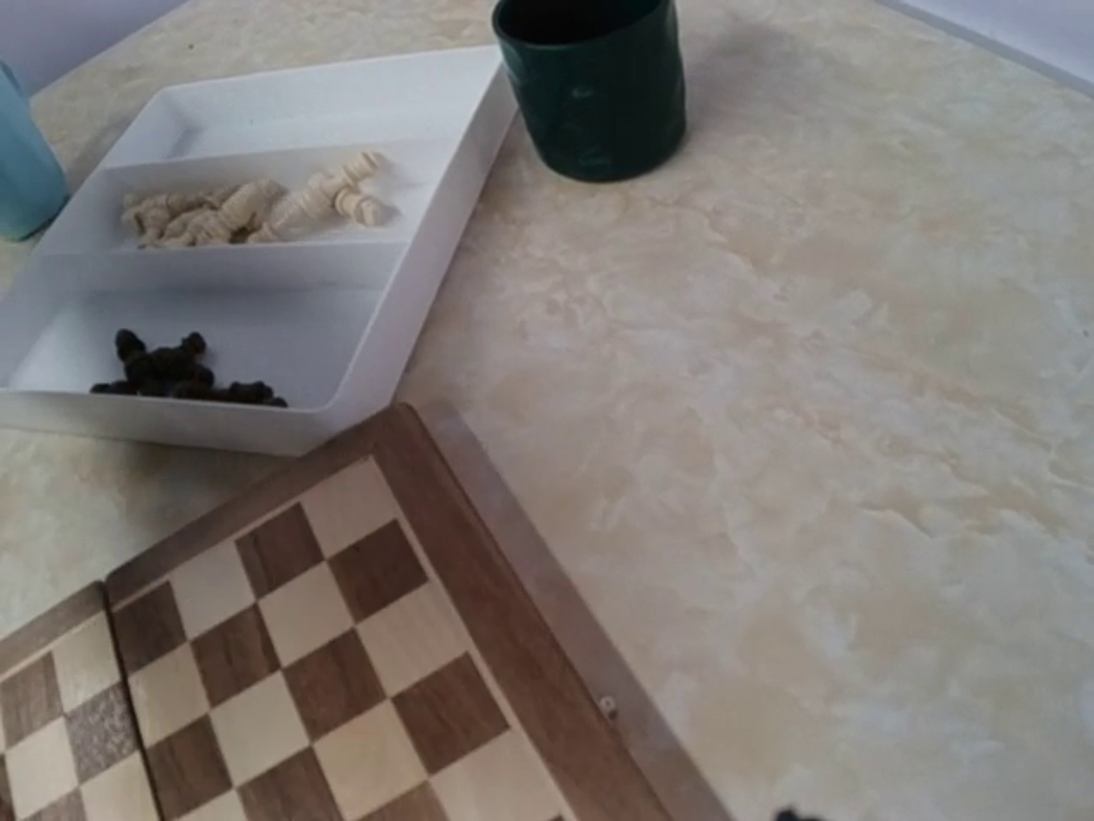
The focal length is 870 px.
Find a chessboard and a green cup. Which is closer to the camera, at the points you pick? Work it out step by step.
Chessboard: at (335, 649), depth ~ 28.7 cm
Green cup: at (594, 67), depth ~ 37.9 cm
Compare the depths: 28.7 < 37.9
Answer: chessboard
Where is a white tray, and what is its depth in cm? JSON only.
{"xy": [317, 317], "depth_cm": 42.4}
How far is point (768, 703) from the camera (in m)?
0.267
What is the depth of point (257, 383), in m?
0.390
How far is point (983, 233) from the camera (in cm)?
36.3
